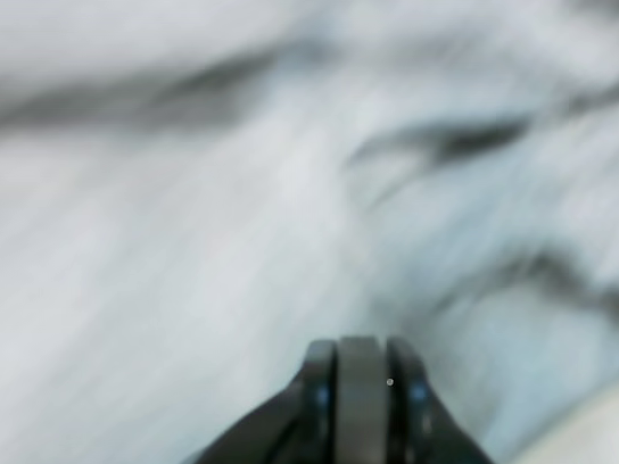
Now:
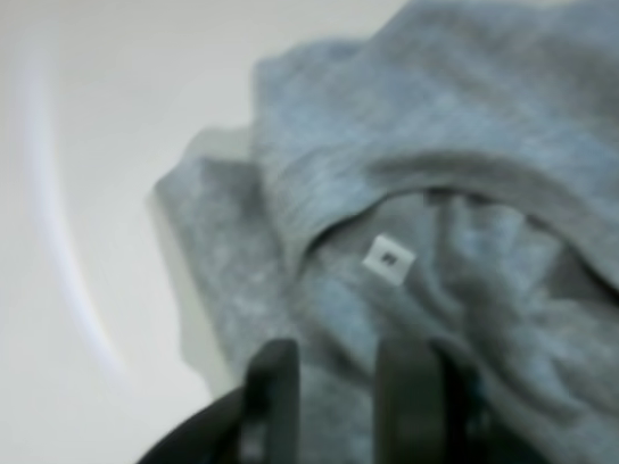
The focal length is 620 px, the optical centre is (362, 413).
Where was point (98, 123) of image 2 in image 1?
out of view
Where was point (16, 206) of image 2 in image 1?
out of view
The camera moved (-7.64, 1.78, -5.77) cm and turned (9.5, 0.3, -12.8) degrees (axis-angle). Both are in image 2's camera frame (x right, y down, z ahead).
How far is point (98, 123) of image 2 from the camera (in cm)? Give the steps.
In image 1: out of view, so can't triangulate
Estimated depth ≈ 19.3 cm
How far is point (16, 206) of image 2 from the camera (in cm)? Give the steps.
In image 1: out of view, so can't triangulate
Estimated depth ≈ 18.0 cm
